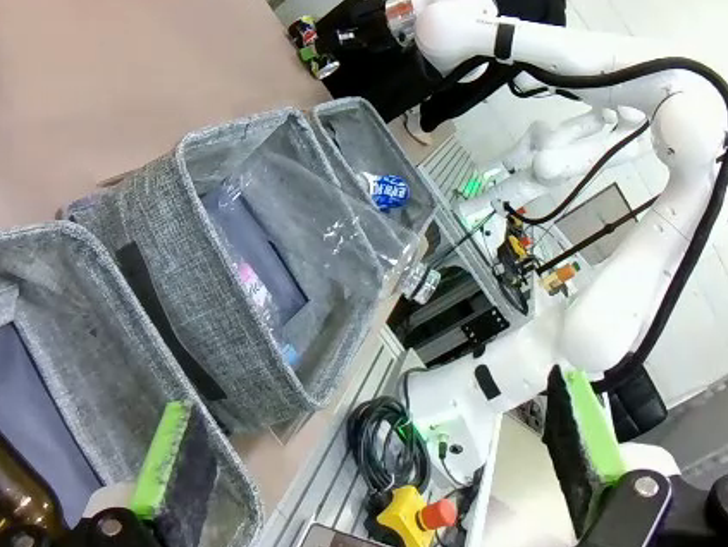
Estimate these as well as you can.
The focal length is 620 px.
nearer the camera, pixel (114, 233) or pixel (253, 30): pixel (114, 233)
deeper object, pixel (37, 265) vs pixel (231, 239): pixel (231, 239)
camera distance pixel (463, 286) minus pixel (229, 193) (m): 1.535
